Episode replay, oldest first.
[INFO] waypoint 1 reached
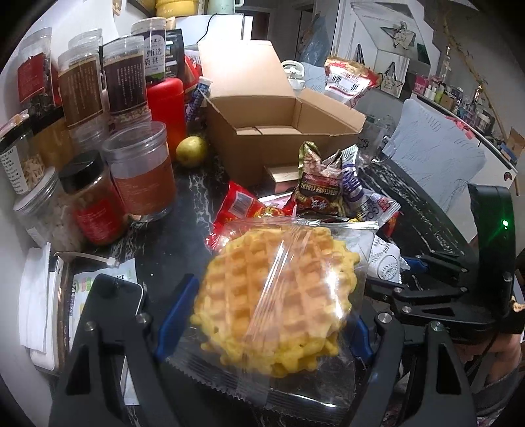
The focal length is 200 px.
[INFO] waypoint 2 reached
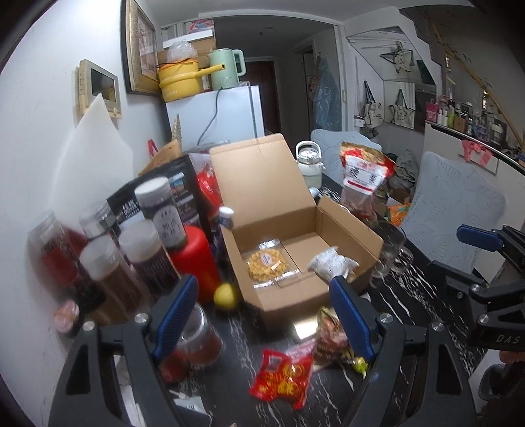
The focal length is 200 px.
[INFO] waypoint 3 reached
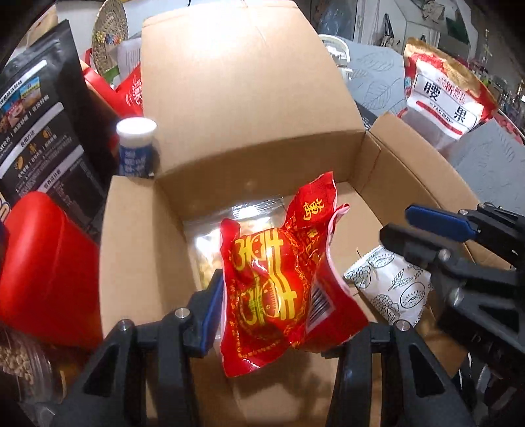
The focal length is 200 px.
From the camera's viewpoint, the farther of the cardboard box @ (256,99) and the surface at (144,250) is the cardboard box @ (256,99).
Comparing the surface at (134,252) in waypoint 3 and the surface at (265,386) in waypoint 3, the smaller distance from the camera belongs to the surface at (134,252) in waypoint 3.
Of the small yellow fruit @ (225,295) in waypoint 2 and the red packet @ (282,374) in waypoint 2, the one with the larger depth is the small yellow fruit.
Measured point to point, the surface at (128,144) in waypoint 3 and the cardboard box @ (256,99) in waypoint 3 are 12.1 cm apart.
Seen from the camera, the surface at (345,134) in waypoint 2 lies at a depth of 86.3 cm.
